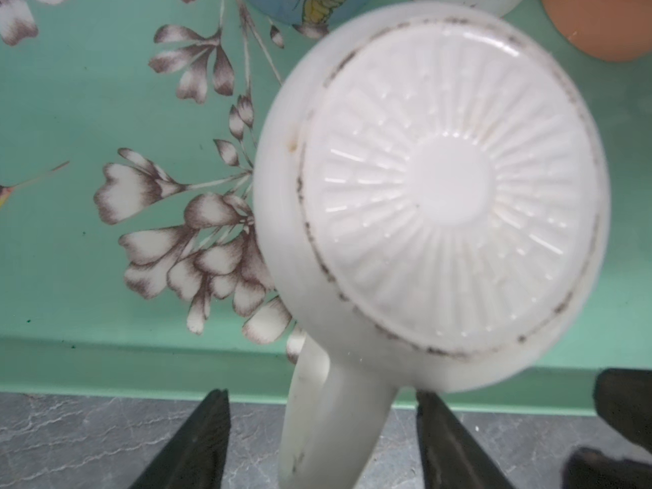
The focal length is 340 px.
To get the white mug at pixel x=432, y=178 out of the picture by the shortest sideways route, do I slide it right or left?
Answer:
Right
After a horizontal flip (left swapped with right), which half of the image would the part of the green tray at pixel x=36, y=321 be in, right or left?
Answer:
Right
